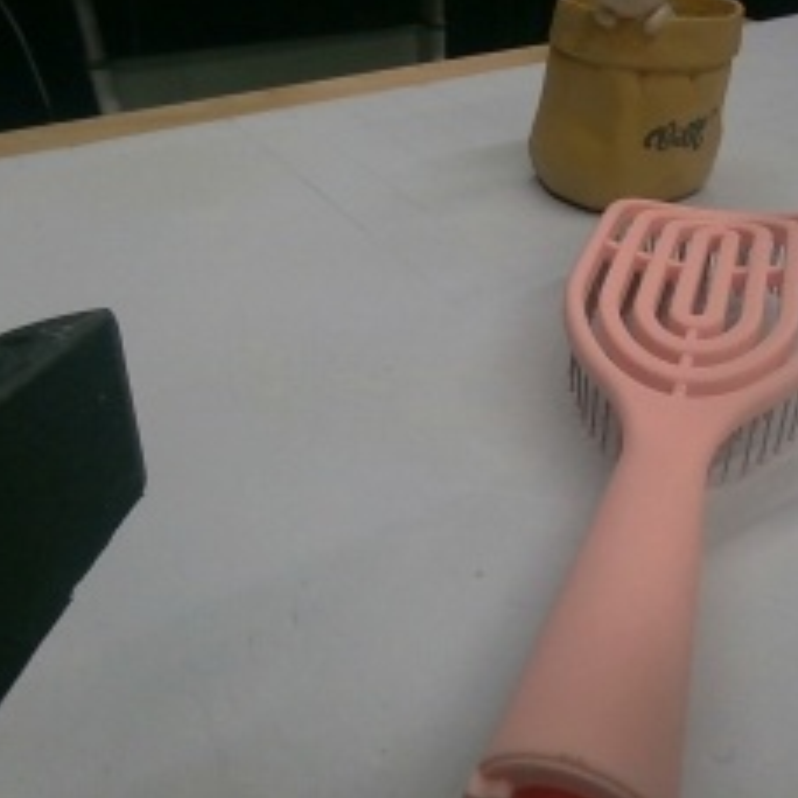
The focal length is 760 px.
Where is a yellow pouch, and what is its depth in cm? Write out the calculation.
Position in the image: (624, 131)
Edges: (548, 80), (723, 113)
Apparent size = sqrt((723 - 548)**2 + (113 - 80)**2) = 178 px
Real size ~ 7.5 cm
Distance from the camera = focal length * real size / apparent size = 760 * 7.5 / 178 = 32.0 cm
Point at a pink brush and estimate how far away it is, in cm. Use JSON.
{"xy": [705, 288], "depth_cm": 21.5}
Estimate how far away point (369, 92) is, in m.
0.48
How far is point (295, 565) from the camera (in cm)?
17.5
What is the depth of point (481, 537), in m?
0.18
